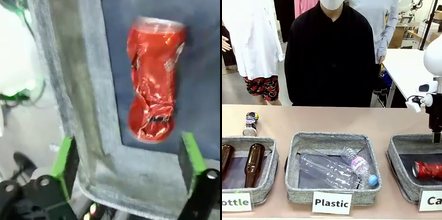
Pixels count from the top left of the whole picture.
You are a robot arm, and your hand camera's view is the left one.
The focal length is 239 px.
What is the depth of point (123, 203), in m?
0.28
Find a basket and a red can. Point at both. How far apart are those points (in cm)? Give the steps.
Basket: at (63, 58), depth ≈ 24.6 cm
Red can: at (155, 78), depth ≈ 22.9 cm
Gap across the image ≈ 9.6 cm
Depth gap = 24.6 − 22.9 = 1.7 cm
Straight-line distance = √(gap across the image² + depth gap²) = √(9.6² + 1.7²) = 9.7 cm
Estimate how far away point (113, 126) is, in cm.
32.3
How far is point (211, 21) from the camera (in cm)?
21.8
